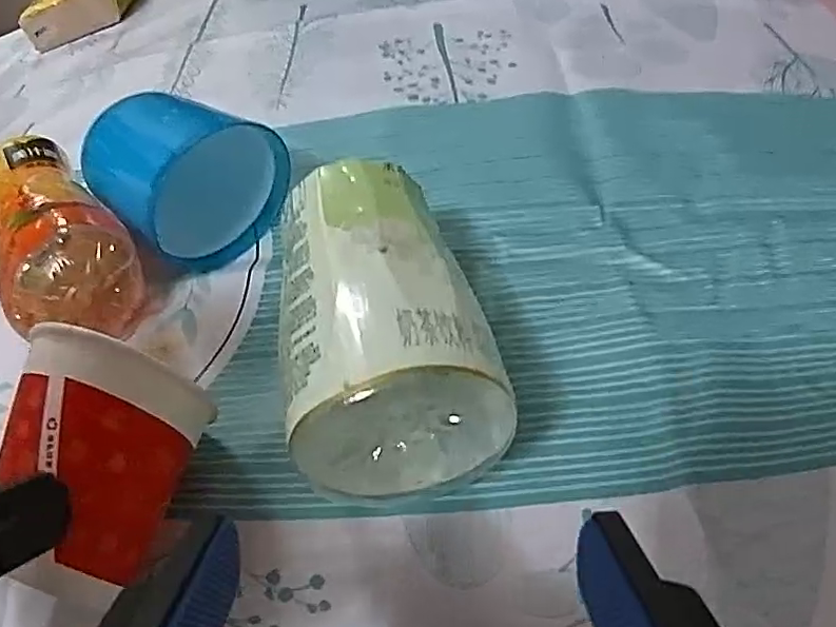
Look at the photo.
Do you know how wide the pale green bottle is?
Answer: 2.3 inches
What's your best estimate of how long the pale green bottle is?
Answer: 4.4 inches
